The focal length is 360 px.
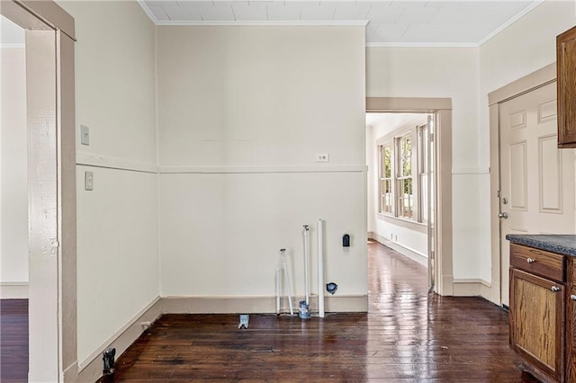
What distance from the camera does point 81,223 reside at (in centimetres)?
212

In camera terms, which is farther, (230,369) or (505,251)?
(505,251)

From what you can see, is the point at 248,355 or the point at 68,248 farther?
the point at 248,355

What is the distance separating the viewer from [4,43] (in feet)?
12.6

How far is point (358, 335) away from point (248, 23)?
2949mm

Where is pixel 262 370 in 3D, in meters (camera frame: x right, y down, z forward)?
(-0.17, 1.17, 2.35)

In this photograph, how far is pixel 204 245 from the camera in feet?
11.4

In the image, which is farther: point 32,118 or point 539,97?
point 539,97

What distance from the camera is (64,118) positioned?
6.35ft

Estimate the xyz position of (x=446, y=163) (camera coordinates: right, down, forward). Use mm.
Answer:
(1732, -309, 3932)

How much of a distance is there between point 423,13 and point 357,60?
26.9 inches

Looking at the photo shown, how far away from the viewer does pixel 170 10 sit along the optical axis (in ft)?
10.4

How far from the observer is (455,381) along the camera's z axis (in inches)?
87.0

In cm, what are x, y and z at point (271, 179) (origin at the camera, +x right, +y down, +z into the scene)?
(-16, -12, 345)

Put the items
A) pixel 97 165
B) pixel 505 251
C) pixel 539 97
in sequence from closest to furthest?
pixel 97 165
pixel 539 97
pixel 505 251

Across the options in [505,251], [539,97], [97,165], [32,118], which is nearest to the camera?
[32,118]

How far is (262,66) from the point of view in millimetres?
3443

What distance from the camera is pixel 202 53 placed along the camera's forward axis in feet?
11.3

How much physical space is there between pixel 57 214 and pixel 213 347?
58.2 inches

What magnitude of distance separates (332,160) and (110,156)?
1.91m

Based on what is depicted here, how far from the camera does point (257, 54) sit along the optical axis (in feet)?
11.3

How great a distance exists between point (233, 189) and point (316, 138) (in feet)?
3.06

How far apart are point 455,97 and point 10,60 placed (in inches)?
192
